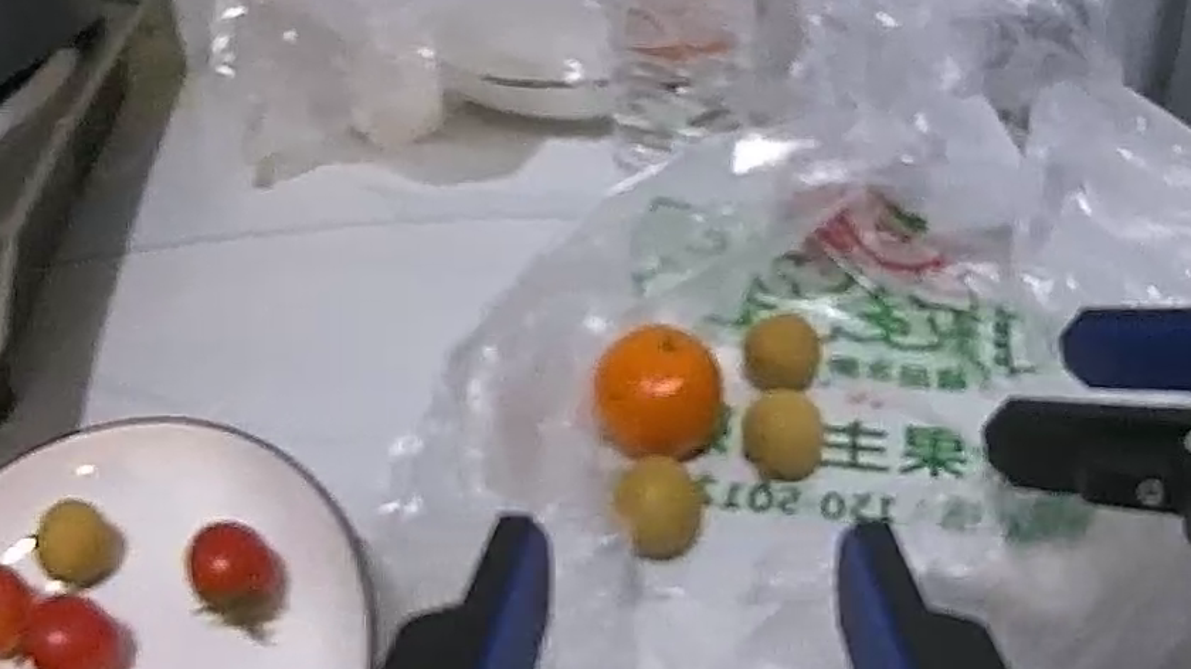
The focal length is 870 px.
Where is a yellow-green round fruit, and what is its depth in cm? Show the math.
Pixel: (781, 431)
Edge pixels: (783, 390), (783, 481)
Apparent span = 481 - 390 = 91 px
True span ~ 2.7 cm
Distance = focal length * true span / apparent span = 870 * 2.7 / 91 = 25.8 cm
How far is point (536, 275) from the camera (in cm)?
27.4
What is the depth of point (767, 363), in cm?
28.5
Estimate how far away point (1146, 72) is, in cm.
89.5
